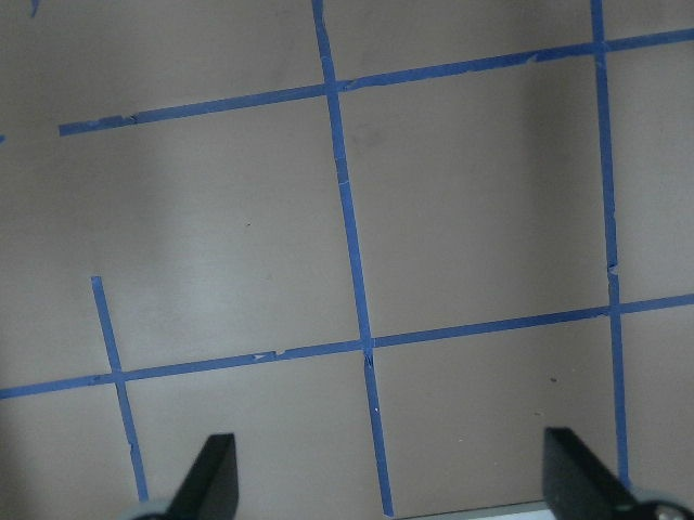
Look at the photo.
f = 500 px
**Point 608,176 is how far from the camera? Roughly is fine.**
~46 cm

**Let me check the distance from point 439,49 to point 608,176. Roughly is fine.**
~19 cm

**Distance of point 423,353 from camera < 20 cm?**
no

